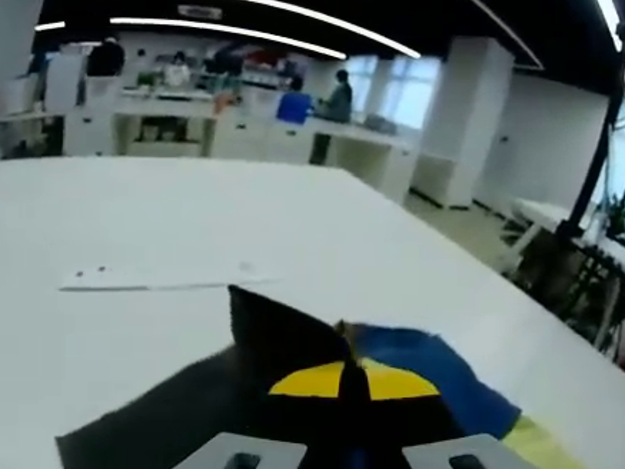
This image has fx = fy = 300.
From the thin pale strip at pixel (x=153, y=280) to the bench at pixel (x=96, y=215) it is 23.2cm.
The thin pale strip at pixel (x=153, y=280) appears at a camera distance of 33.4cm.
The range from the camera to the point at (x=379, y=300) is 39.4cm.
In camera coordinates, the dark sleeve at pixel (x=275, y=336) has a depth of 14.1cm.
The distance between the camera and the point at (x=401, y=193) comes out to 312.6cm.
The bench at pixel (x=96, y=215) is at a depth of 43.6cm.
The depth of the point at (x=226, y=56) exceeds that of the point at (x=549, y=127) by 181.7cm.
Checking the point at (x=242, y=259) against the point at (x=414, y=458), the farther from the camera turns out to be the point at (x=242, y=259).
